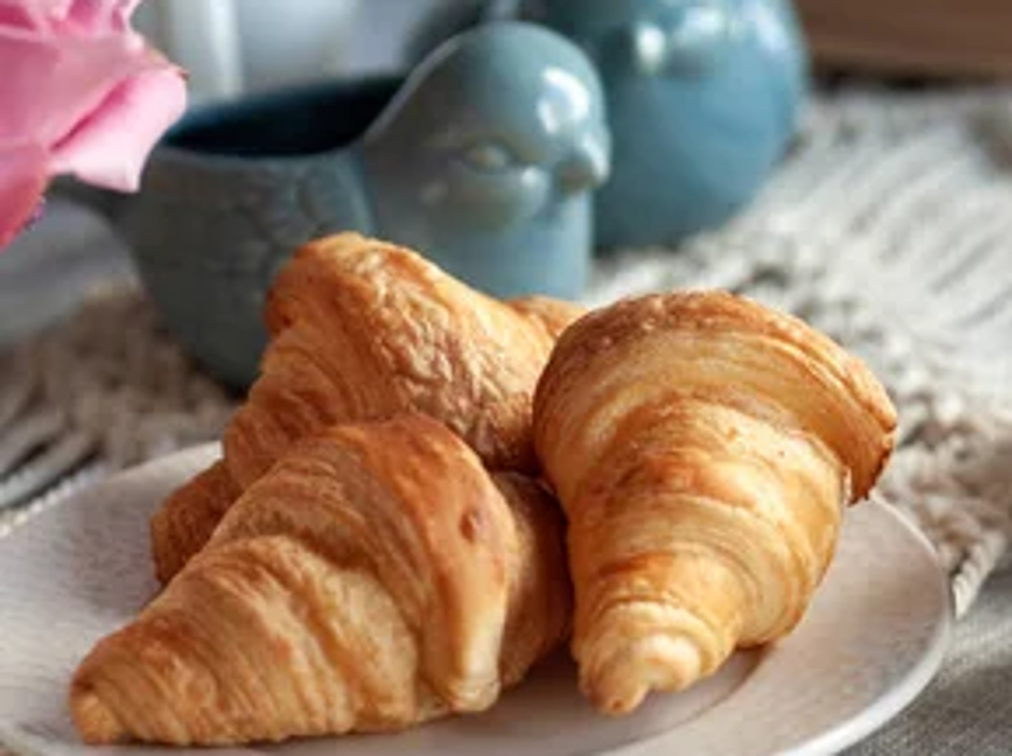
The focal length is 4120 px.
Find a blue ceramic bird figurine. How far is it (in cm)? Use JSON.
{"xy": [383, 180], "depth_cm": 102.2}
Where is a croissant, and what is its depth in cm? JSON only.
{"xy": [341, 600], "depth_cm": 80.6}
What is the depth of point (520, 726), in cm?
83.4
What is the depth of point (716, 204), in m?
1.145
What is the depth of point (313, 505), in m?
0.813
